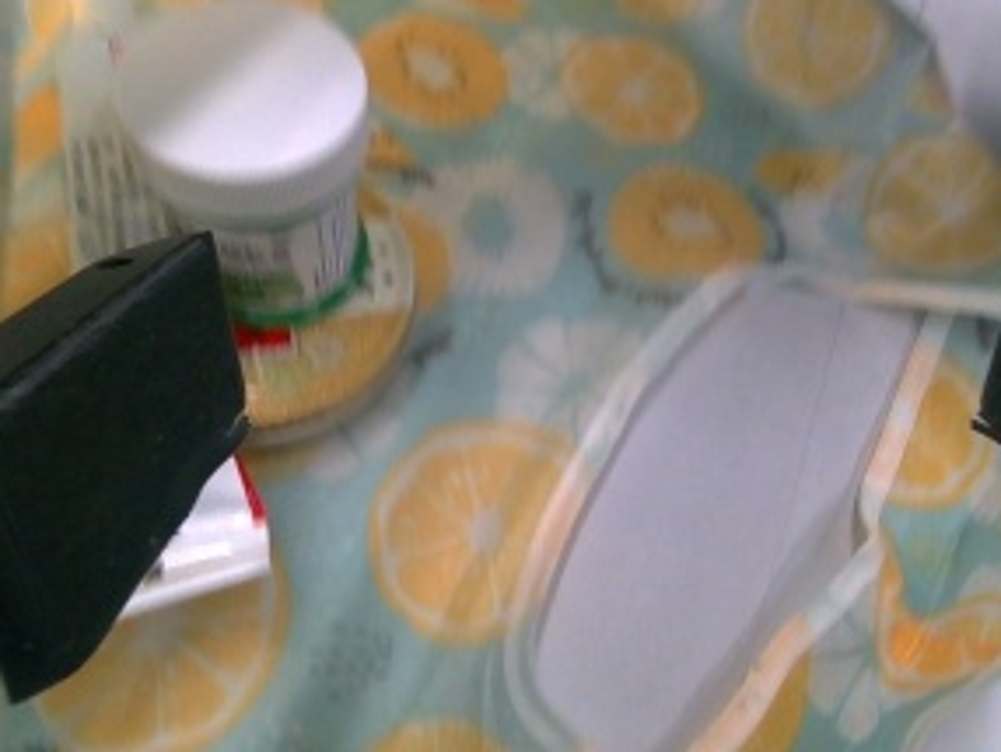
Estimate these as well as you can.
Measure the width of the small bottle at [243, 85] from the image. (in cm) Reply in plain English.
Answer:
To fit around the small bottle at [243, 85], the fingers should spread 3.4 centimeters.
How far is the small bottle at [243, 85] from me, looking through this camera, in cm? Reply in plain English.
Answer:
The estimated depth of the small bottle at [243, 85] from the camera is 12.9 centimeters.
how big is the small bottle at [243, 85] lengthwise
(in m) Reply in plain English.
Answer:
A ruler laid along the small bottle at [243, 85] would read about 0.062 meters.
